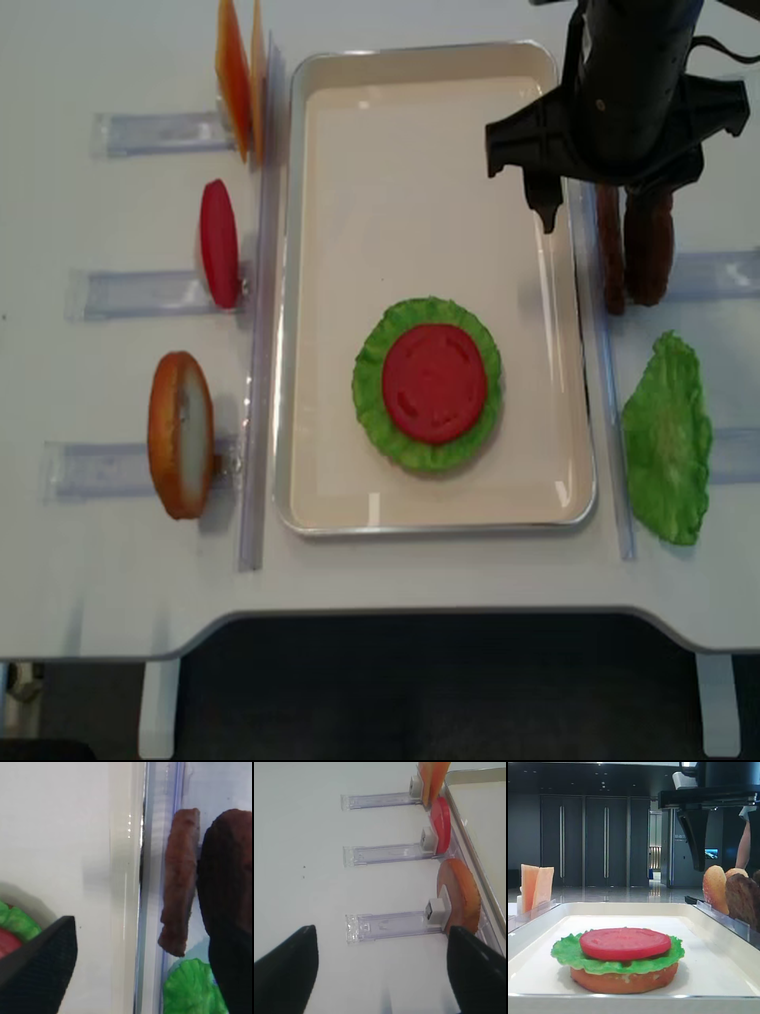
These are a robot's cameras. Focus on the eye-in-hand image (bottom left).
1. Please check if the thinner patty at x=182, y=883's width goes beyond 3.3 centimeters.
no
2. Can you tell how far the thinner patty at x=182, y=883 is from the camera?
4.9 inches
